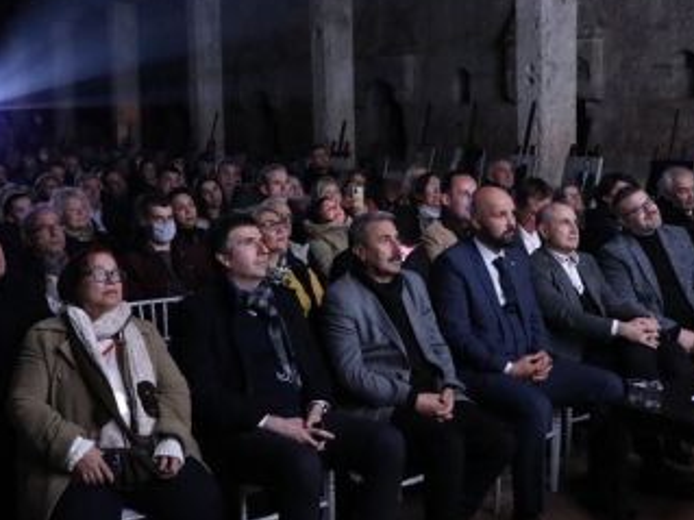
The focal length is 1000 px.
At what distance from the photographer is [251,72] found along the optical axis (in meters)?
18.8

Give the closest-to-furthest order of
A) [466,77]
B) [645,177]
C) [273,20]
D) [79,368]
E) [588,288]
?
[79,368] < [588,288] < [645,177] < [466,77] < [273,20]

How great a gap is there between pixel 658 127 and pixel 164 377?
342 inches

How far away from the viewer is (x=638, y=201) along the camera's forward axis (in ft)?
17.3

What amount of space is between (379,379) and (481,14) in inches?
404

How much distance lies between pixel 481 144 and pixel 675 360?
8.80m

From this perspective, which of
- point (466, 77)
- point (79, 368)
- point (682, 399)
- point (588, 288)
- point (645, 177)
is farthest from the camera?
point (466, 77)

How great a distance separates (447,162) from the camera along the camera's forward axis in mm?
13542

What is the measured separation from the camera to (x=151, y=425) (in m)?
3.56

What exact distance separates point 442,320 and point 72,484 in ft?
6.01

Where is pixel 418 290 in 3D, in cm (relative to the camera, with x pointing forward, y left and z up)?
(437, -31, -13)

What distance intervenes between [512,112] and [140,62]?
11.8 metres

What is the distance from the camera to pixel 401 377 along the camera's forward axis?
163 inches

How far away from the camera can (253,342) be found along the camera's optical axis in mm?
3870

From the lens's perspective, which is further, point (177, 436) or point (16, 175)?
point (16, 175)

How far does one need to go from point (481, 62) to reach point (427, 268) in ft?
29.5

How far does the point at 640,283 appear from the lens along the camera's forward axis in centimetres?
515

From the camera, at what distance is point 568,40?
31.5 feet

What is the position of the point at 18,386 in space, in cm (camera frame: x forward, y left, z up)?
(348, 114, -44)

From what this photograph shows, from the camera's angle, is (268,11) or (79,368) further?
(268,11)

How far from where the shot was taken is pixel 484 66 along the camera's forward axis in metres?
13.4

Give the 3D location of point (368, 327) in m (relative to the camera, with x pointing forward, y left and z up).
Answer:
(4.13, -0.09, -0.28)

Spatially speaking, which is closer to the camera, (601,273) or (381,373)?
(381,373)
